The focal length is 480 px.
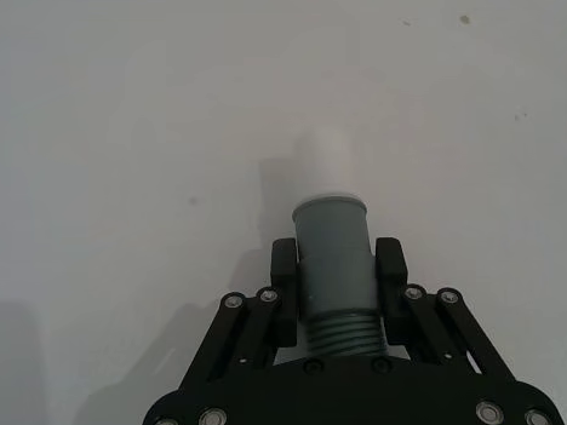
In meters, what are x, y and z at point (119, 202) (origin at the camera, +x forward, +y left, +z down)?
(0.197, 0.066, -0.004)

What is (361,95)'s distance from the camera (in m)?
0.209

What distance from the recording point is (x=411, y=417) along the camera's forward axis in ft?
0.312

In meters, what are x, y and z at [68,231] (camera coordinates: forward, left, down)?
(0.192, 0.083, 0.007)

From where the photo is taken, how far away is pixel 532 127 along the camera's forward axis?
20.3 centimetres

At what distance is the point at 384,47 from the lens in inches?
8.73

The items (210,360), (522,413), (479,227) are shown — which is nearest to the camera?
(522,413)

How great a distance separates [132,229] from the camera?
192 mm

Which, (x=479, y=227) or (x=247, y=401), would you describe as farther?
(x=479, y=227)

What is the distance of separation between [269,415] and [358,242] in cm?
7.3

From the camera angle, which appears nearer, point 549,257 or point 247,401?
point 247,401

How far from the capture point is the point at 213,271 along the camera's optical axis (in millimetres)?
186

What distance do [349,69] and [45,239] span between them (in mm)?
147

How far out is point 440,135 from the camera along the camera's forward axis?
0.197m

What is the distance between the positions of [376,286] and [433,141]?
0.246 feet

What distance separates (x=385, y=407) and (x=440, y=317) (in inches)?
2.07

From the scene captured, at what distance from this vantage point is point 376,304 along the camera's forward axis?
0.494ft

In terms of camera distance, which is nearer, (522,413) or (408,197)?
(522,413)

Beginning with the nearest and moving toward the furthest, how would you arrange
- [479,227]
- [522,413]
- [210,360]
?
1. [522,413]
2. [210,360]
3. [479,227]

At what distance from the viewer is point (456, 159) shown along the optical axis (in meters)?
0.191

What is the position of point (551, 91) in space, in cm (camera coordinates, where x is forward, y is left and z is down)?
(21.4, -12.7, -5.7)

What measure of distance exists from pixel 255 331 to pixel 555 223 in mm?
128

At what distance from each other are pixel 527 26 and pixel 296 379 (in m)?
0.222
